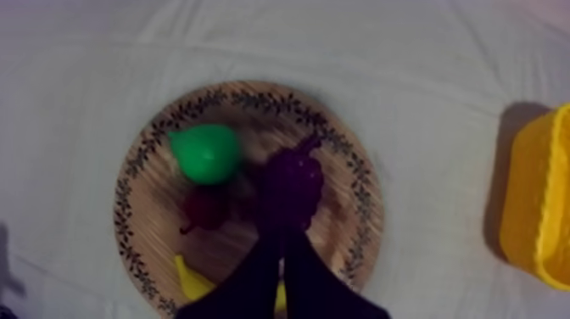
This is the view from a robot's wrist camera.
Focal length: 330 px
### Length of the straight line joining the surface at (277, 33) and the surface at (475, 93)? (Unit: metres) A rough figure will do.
0.26

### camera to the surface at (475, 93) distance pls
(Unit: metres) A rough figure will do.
0.37

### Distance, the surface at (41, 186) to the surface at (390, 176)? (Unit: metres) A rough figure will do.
0.45

